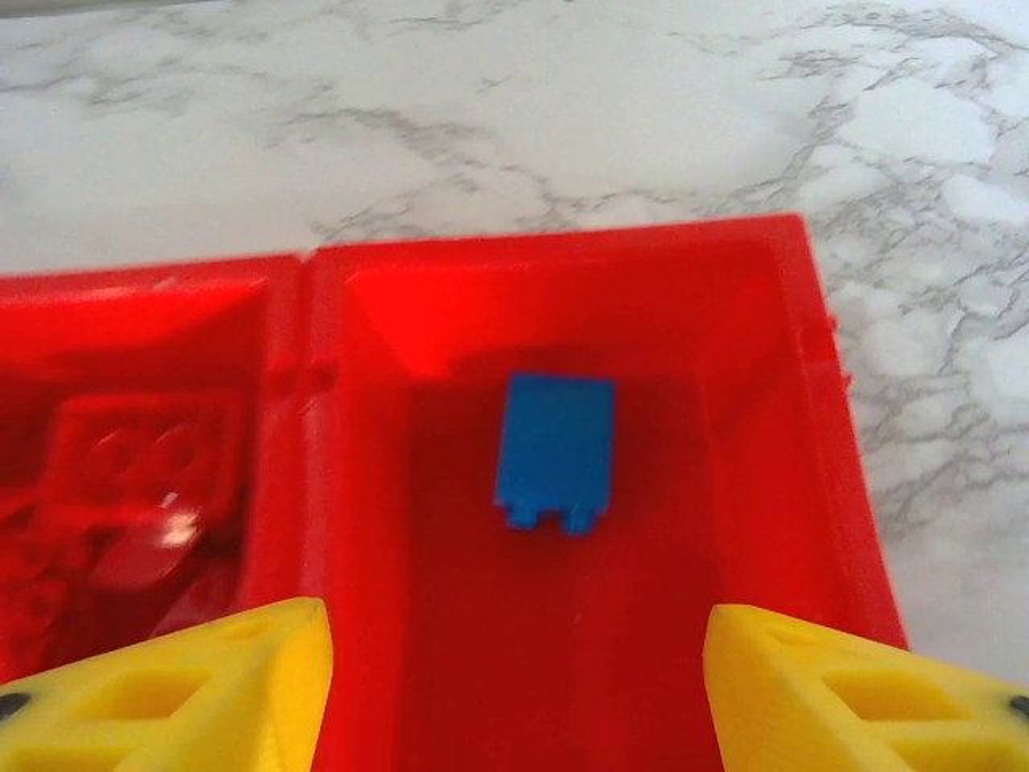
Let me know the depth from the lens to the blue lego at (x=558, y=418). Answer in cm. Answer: 18.3 cm
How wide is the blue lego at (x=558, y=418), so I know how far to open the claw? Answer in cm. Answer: 3.1 cm
